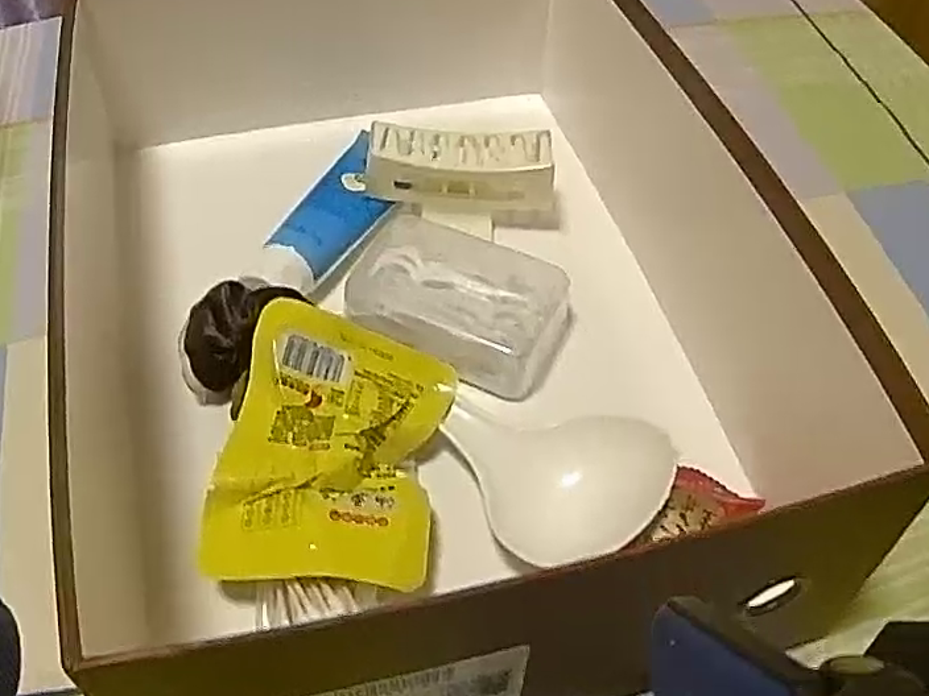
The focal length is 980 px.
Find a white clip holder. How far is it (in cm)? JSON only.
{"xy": [461, 164], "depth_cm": 42.1}
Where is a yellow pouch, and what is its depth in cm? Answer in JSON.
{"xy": [322, 473], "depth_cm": 33.2}
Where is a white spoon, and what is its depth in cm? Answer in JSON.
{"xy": [566, 480], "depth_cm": 34.4}
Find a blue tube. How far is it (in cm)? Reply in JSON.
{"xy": [322, 223], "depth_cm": 42.6}
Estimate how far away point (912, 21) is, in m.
0.75
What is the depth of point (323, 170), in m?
0.48
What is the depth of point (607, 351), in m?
0.40
